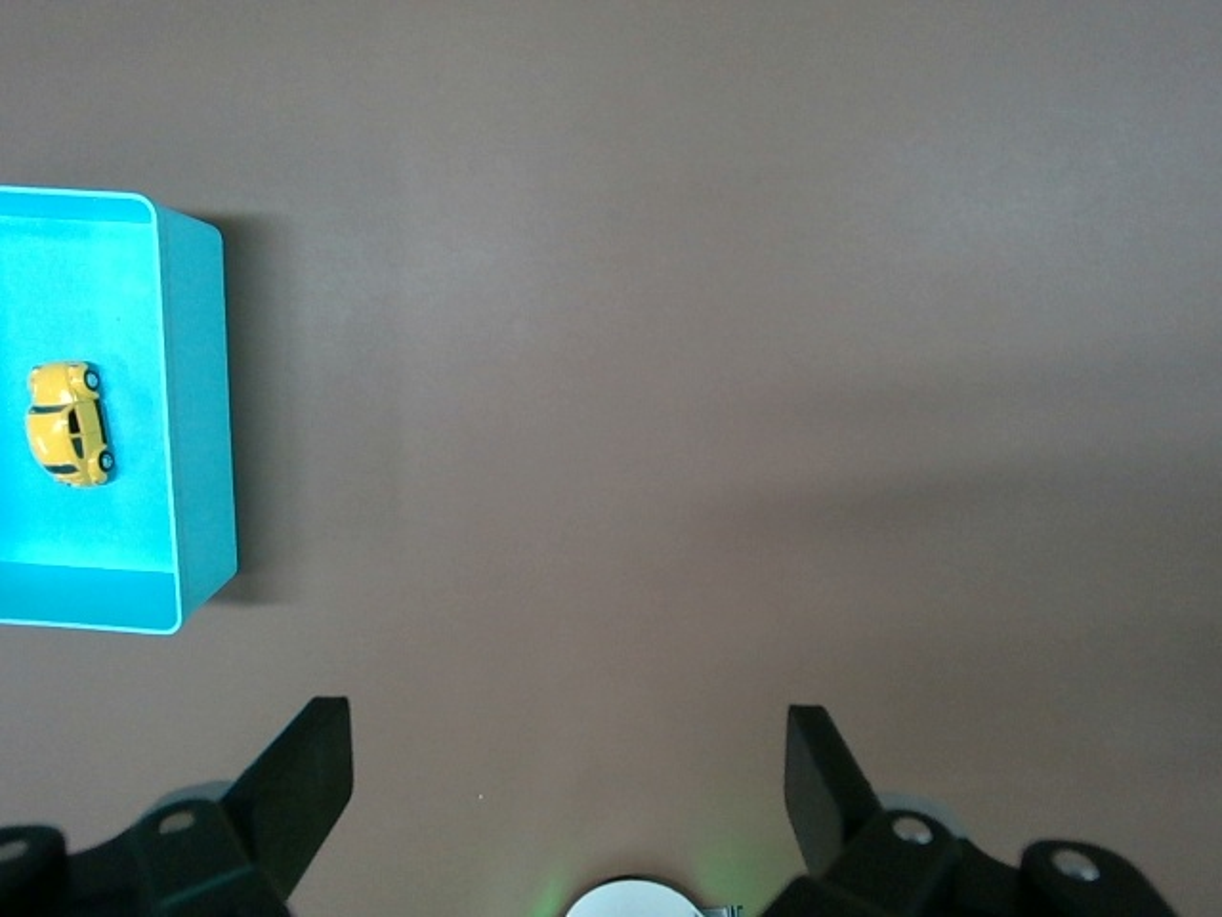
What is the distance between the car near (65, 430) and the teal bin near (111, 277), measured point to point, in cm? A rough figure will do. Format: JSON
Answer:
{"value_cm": 13}
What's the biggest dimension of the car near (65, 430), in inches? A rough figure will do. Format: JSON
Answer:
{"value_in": 4}
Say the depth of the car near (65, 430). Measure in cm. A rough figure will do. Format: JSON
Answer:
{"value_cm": 60}
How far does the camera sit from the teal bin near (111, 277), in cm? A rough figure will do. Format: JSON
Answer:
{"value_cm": 61}
